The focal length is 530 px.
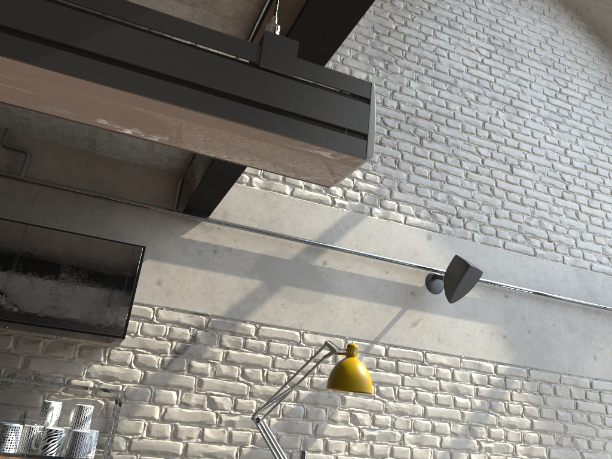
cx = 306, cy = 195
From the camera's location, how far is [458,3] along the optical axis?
4402mm

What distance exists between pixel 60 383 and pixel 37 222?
2.81ft

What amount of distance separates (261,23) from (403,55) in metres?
2.50

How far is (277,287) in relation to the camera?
304 centimetres

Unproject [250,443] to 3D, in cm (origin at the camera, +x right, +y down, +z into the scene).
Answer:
(-29, 128, 273)

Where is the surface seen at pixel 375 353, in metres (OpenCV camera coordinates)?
(0.41, 0.94, 3.14)

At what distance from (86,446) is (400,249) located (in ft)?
6.79

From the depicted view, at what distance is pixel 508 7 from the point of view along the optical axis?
15.2 ft

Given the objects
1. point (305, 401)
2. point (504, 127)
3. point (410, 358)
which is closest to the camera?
point (305, 401)

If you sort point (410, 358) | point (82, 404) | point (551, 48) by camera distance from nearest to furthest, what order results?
1. point (82, 404)
2. point (410, 358)
3. point (551, 48)

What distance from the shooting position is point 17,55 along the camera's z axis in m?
0.56

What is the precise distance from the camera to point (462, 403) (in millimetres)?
3247

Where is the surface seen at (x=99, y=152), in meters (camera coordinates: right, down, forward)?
(-1.12, -0.23, 2.87)

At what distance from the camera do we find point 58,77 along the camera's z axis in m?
0.59

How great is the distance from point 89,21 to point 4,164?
2.46 m

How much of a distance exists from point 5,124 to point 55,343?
1126 millimetres

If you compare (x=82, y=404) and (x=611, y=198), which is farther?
(x=611, y=198)

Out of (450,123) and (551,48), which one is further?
(551,48)

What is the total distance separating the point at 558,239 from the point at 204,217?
2.68 meters

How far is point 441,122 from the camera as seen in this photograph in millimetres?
3909

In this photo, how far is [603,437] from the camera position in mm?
3571

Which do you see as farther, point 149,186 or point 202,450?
point 149,186

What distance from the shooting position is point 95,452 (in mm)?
2433
